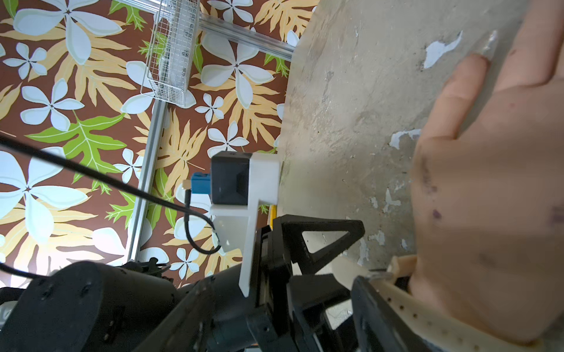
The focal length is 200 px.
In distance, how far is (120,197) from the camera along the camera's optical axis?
0.620 metres

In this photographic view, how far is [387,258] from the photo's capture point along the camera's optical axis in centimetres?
18.9

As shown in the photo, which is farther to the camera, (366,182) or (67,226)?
(67,226)

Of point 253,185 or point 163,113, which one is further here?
point 163,113

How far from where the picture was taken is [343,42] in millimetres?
344

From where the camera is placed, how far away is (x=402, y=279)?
0.427 ft

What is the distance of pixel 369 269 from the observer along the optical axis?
0.684 feet

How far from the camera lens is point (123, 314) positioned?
10.5 centimetres

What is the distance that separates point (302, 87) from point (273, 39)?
1.090 ft

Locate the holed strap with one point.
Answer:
(428,314)

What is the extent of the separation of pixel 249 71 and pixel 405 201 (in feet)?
2.380

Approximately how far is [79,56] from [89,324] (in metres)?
0.836

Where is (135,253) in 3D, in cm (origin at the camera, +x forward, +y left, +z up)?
(61.5, 45.0, -22.5)

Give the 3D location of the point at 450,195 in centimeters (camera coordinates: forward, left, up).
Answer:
(10.3, -8.8, -1.0)

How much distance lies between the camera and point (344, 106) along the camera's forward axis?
0.308 metres

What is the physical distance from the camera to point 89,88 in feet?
1.999

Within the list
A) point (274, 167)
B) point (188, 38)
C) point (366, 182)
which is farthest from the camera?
point (188, 38)

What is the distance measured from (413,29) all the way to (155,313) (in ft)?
1.023
